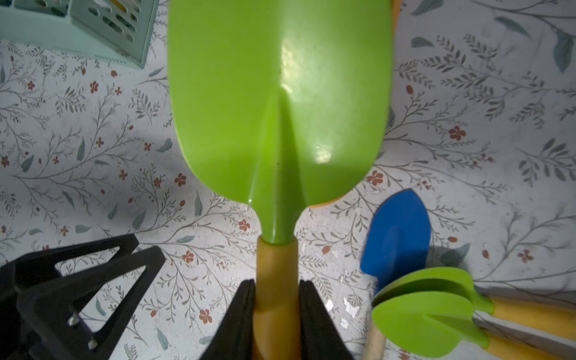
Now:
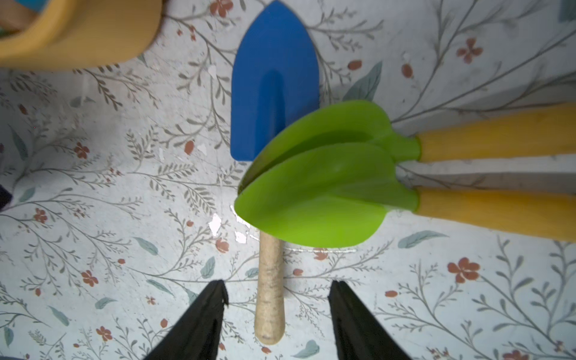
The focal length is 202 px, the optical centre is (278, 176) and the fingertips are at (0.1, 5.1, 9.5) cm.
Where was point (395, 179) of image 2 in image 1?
[471, 319]
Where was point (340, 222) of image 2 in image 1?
[428, 337]
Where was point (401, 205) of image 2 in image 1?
[474, 340]
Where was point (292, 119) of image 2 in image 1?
[407, 259]
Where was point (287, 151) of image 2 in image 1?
[409, 282]
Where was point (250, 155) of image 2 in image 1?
[373, 272]
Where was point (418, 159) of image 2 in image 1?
[489, 313]
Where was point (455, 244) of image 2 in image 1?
out of view
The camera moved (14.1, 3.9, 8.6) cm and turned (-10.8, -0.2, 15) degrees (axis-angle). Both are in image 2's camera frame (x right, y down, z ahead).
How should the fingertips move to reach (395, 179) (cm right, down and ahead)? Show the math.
In image 1: (471, 319)
Lens distortion: small
Without the rotation = (471, 319) rotated by (10.8, 0.2, -15) degrees = (480, 221)
Disparity in x = 480 - 395 = 85 px
Pixels from centre = 480 - 278 = 202 px
Depth = (focal length × move right - pixels from centre × move ahead) / disparity = (202 × 14.1 - 202 × 8.6) / 85 = (2848.2 - 1737.2) / 85 = 1111 / 85 = 13.1 cm
Right of the camera = (x - centre x) × depth / focal length = (395 - 278) × 13.1 / 202 = 7.6 cm
Down from the camera = (y - centre y) × depth / focal length = (179 - 176) × 13.1 / 202 = 0.2 cm
Offset = (right, down, depth) - fingertips = (7.6, 0.2, 13.1) - (0.1, 5.1, 9.5) = (7.5, -4.9, 3.6) cm
Between the fingers? no
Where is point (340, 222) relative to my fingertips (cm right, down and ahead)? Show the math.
In image 1: (428, 337)
Lens distortion: small
Without the rotation = (428, 337) rotated by (10.8, 0.2, -15) degrees = (442, 245)
Disparity in x = 442 - 340 = 102 px
Pixels from centre = 442 - 278 = 164 px
Depth = (focal length × move right - pixels from centre × move ahead) / disparity = (202 × 14.1 - 164 × 8.6) / 102 = (2848.2 - 1410.4) / 102 = 1437.8 / 102 = 14.1 cm
Right of the camera ≈ 4.3 cm
Down from the camera ≈ 3.0 cm
Offset = (right, down, depth) - fingertips = (4.3, 3.0, 14.1) - (0.1, 5.1, 9.5) = (4.2, -2.1, 4.6) cm
Between the fingers? no
